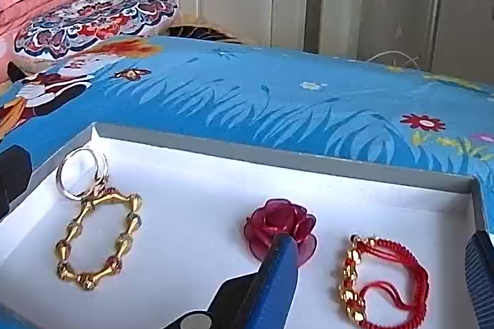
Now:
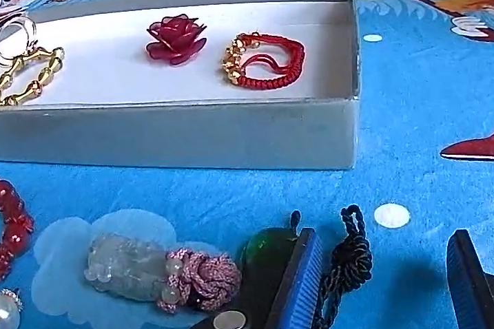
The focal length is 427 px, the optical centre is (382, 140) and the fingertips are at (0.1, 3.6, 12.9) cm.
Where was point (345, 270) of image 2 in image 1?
out of view
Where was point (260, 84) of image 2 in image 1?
out of view
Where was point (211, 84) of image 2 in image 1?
[325, 311]
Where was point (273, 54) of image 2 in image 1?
[394, 282]
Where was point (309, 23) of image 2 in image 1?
[425, 211]
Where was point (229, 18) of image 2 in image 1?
[336, 190]
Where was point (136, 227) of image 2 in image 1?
out of view
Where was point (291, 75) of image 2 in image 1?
[415, 318]
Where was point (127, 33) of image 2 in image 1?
[216, 187]
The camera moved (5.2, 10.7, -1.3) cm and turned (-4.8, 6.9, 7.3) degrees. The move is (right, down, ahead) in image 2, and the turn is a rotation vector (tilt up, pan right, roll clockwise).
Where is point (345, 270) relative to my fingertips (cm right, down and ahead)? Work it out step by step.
Same point in image 1: out of view, so can't triangulate
Estimated depth ≈ 12.2 cm
Right of the camera = (x - centre x) · depth / focal length = (345 - 382) · 12.2 / 427 = -1.1 cm
Down from the camera = (y - centre y) · depth / focal length = (270 - 140) · 12.2 / 427 = 3.7 cm
From the fingertips = (right, down, depth) - fingertips = (-1.1, 3.7, 12.2) - (0.1, 3.6, 12.9) = (-1.2, 0.1, -0.7) cm
Would the fingertips close on that exact spot? yes
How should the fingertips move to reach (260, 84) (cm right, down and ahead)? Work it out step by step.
Same point in image 1: out of view, so can't triangulate
Estimated depth ≈ 21.2 cm
Right of the camera ≈ -6.3 cm
Down from the camera ≈ -2.9 cm
From the fingertips = (right, down, depth) - fingertips = (-6.3, -2.9, 21.2) - (0.1, 3.6, 12.9) = (-6.4, -6.5, 8.3) cm
Would the fingertips close on that exact spot? no
